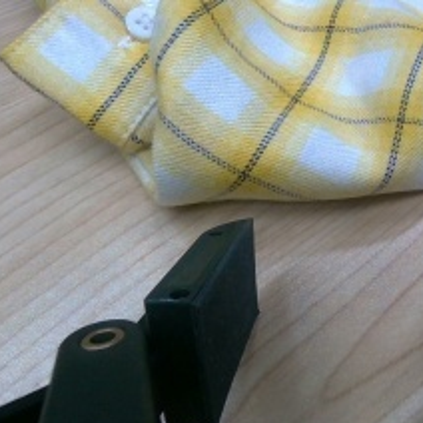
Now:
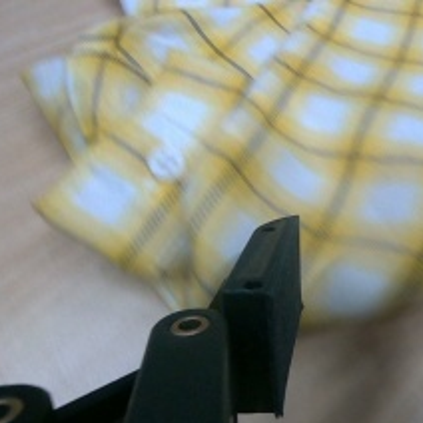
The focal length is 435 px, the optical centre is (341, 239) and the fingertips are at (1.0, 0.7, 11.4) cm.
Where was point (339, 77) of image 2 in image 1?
out of view
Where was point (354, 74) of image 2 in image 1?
out of view
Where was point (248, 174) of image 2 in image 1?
[220, 20]
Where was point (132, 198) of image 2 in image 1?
[106, 54]
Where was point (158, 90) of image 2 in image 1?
out of view
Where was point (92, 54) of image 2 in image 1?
out of view
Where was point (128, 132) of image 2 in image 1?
out of view
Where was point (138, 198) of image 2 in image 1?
[113, 54]
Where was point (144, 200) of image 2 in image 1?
[119, 57]
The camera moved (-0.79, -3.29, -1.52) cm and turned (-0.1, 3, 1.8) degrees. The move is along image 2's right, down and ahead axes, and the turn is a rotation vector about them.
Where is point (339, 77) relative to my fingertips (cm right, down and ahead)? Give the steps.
Match in image 1: out of view, so can't triangulate
Depth ≈ 17.1 cm
Right of the camera = (x − centre x) × depth / focal length = (339 − 341) × 17.1 / 435 = -0.1 cm
Down from the camera = (y − centre y) × depth / focal length = (77 − 239) × 17.1 / 435 = -6.4 cm
From the fingertips = (right, down, depth) − fingertips = (-0.1, -6.4, 17.1) − (1.0, 0.7, 11.4) = (-1.1, -7.1, 5.7) cm
Between the fingers? no
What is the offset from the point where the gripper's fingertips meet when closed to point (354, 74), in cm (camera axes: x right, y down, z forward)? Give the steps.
Match in image 1: out of view, so can't triangulate
Depth ≈ 17.2 cm
Right of the camera = (x − centre x) × depth / focal length = (354 − 341) × 17.2 / 435 = 0.5 cm
Down from the camera = (y − centre y) × depth / focal length = (74 − 239) × 17.2 / 435 = -6.5 cm
From the fingertips = (right, down, depth) − fingertips = (0.5, -6.5, 17.2) − (1.0, 0.7, 11.4) = (-0.5, -7.2, 5.8) cm
Between the fingers? no
